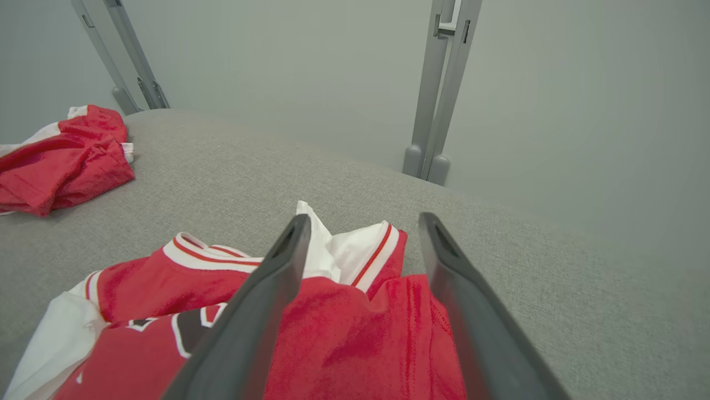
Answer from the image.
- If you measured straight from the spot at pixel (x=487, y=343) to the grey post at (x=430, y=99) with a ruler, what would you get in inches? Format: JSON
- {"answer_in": 22.4}
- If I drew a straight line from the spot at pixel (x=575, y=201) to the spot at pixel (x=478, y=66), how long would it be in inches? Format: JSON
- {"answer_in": 12.9}
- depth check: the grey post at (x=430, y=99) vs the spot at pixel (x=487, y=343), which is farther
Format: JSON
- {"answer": "grey post at (x=430, y=99)"}
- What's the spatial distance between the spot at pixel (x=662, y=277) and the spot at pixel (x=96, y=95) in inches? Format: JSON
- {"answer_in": 54.2}
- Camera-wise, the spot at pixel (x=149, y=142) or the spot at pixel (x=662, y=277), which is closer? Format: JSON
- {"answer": "spot at pixel (x=662, y=277)"}
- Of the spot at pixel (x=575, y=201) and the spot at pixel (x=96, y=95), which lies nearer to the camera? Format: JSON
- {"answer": "spot at pixel (x=575, y=201)"}
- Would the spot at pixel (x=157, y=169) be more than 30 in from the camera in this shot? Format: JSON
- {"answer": false}
